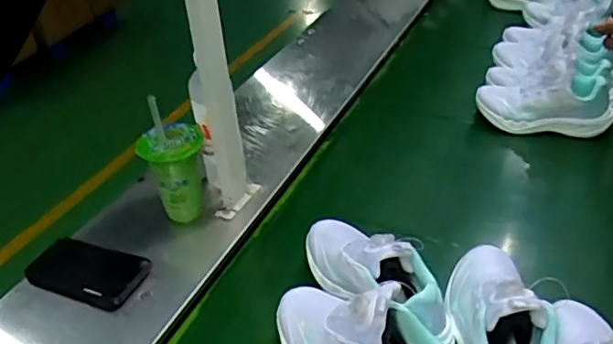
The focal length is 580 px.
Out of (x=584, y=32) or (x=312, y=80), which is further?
(x=312, y=80)

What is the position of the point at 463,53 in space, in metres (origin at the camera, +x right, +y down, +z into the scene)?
(0.339, -0.256, 1.246)

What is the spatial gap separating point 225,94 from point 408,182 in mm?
326

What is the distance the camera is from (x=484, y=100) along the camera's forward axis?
103.9 centimetres

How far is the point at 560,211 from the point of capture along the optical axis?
85.7cm

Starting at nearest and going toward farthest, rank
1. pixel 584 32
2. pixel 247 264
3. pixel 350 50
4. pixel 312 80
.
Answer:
pixel 247 264 < pixel 584 32 < pixel 312 80 < pixel 350 50

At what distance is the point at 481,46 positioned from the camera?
124.6cm

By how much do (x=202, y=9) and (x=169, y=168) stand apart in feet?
0.725

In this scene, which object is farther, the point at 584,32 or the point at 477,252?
the point at 584,32

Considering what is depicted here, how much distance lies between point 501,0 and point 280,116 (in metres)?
0.731

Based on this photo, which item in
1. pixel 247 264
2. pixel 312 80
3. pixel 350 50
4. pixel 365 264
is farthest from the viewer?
pixel 350 50

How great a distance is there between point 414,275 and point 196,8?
0.420m

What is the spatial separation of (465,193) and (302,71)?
1.768 ft

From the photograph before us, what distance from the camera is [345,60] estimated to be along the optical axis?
57.69 inches

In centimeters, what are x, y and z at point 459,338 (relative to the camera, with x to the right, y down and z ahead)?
(17.4, 19.0, 65.6)

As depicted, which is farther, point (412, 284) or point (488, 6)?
point (488, 6)

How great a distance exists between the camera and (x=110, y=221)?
0.865 metres

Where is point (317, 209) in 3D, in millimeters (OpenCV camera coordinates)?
(17, 60, 910)

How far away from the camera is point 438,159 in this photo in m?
0.936

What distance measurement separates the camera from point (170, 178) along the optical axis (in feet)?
2.649

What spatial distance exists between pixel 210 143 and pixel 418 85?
49.7cm

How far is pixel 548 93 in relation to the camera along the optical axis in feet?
3.214

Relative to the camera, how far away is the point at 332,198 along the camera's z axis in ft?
3.042
